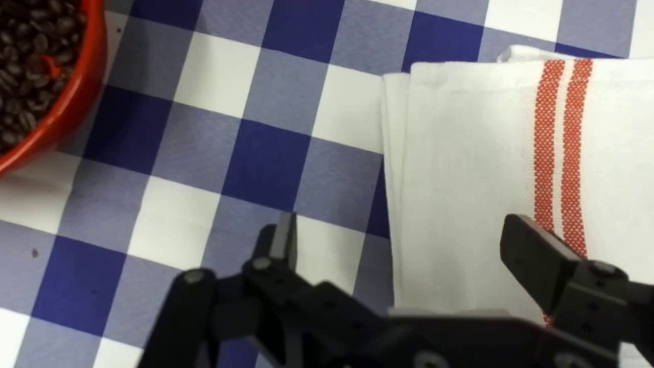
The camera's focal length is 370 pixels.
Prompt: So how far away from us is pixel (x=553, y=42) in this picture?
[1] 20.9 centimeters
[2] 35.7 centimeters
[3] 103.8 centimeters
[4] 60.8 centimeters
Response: 1

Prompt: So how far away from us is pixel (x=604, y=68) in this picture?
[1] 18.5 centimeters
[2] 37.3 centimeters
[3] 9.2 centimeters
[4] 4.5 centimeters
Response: 1

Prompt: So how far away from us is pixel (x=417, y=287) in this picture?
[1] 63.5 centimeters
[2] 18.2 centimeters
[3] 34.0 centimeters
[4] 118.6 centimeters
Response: 2

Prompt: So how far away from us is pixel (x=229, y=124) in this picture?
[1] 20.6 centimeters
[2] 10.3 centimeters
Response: 1

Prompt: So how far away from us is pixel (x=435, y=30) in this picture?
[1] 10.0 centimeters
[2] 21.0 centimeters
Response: 2

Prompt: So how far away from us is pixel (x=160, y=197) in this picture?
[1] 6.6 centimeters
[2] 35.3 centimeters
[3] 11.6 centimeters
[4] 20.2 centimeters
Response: 4

